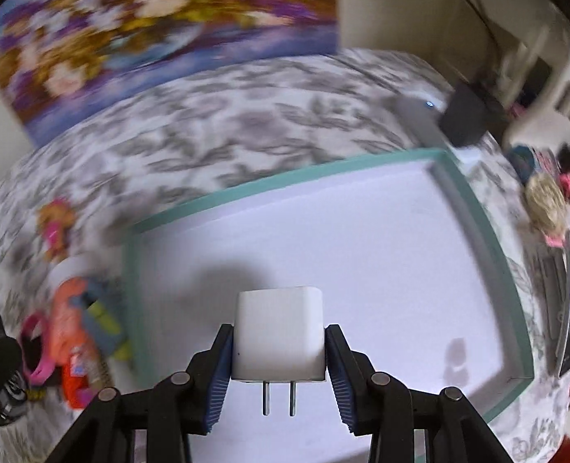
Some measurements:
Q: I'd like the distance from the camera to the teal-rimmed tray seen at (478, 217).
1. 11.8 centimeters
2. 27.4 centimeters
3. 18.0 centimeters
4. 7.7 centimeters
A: 3. 18.0 centimeters
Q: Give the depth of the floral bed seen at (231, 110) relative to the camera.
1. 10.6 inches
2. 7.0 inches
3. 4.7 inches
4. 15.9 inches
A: 1. 10.6 inches
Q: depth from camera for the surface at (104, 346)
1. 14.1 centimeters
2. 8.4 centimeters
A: 1. 14.1 centimeters
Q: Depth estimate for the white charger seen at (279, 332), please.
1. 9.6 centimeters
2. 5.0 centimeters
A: 1. 9.6 centimeters
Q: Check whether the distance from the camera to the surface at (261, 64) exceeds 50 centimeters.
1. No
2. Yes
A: 1. No
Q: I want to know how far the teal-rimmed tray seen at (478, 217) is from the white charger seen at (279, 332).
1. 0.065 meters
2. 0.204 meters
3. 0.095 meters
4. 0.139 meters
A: 2. 0.204 meters
